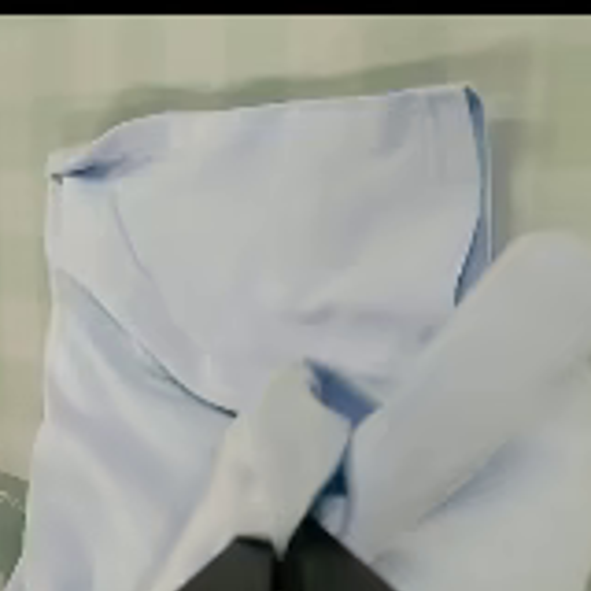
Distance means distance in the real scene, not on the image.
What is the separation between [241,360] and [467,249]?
0.399ft

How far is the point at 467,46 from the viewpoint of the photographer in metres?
0.325

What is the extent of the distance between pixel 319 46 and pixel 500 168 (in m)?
0.100

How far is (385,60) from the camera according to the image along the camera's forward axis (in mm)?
348

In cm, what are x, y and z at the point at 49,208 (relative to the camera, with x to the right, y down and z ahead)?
(-13.9, -4.9, 48.1)

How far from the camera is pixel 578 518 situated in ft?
0.988

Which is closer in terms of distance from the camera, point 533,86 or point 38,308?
point 533,86

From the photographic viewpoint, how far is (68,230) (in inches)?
18.18

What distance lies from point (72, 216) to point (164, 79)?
90 mm

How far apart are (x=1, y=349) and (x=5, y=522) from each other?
0.123 m

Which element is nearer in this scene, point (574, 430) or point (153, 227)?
point (574, 430)

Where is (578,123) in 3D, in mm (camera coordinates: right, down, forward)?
(97, -59, 301)

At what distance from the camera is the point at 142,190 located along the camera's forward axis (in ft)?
1.394

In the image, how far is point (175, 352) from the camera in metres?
0.417

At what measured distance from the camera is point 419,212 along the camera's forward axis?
1.101 ft

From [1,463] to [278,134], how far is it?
326 mm

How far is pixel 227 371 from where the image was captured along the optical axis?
15.62 inches

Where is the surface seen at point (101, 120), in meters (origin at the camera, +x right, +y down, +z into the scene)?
(-0.104, -0.094, 0.463)

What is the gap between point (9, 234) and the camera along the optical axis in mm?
530

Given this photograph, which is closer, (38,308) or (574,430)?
(574,430)

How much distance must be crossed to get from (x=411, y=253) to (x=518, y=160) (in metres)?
0.053
